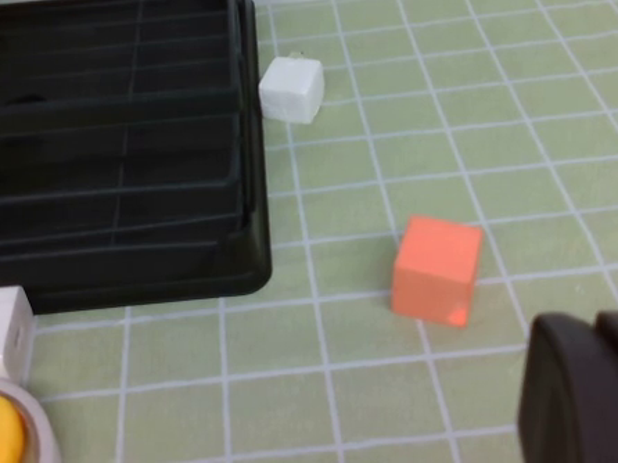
Side to side, the width of the orange cube near (435, 271) is about 39 mm.
